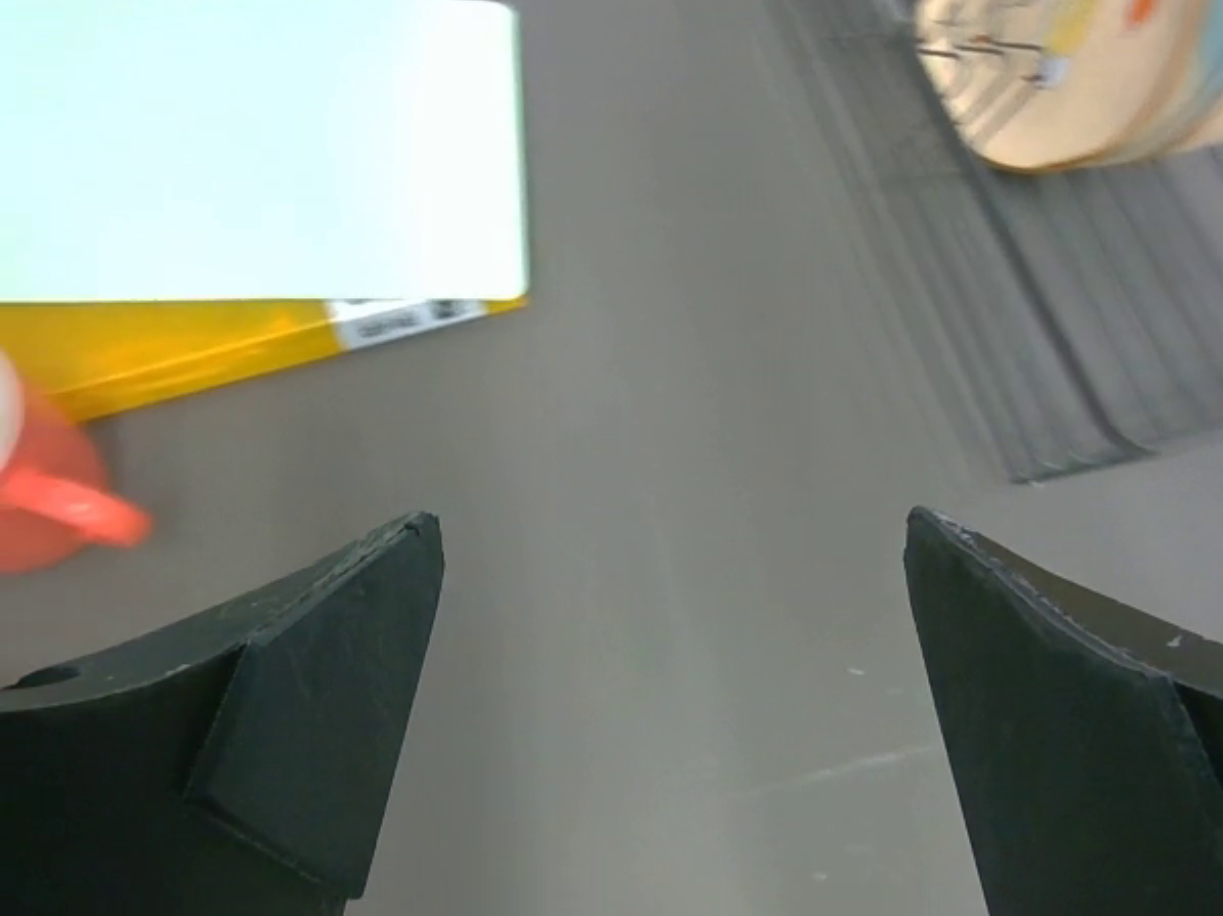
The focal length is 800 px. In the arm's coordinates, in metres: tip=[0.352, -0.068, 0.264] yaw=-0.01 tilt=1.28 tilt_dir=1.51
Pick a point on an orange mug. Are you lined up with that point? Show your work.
Orange mug: at (56, 508)
Where the gripper would land if lowered vertically: (586, 670)
Error right in the picture ≈ -0.192 m
Error up in the picture ≈ 0.040 m
Picture right, in the arm's axes = (cos(yaw), sin(yaw)) = (cos(-0.01), sin(-0.01)) = (1.000, -0.010)
Picture up, in the arm's axes = (-sin(yaw), cos(yaw)) = (0.010, 1.000)
Move = error right * picture right + error up * picture up = -0.192 * (1.000, -0.010) + 0.040 * (0.010, 1.000) = (-0.192, 0.042) m
New position = tip + move = (0.352, -0.068) + (-0.192, 0.042) = (0.160, -0.026) m
Length of the move = sqrt((-0.192)^2 + 0.042^2) = 0.197 m
Lined up (within 0.02 m)? 0.197 >= 0.02, so no
